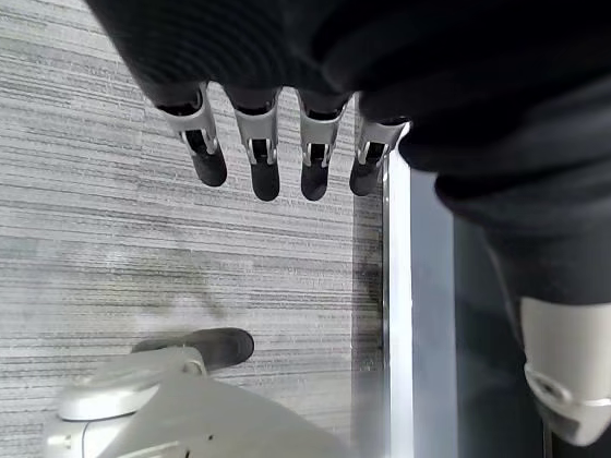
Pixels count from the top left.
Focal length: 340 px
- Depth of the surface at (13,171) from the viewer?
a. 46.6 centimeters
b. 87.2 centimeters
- a. 46.6 centimeters
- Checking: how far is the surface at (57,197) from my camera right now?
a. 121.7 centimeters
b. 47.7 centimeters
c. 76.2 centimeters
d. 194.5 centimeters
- b. 47.7 centimeters
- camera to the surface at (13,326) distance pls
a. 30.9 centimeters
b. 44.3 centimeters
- b. 44.3 centimeters
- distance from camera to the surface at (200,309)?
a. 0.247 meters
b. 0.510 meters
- b. 0.510 meters
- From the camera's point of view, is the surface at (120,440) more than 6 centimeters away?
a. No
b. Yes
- b. Yes
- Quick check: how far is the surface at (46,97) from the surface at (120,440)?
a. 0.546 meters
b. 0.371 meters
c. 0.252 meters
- a. 0.546 meters
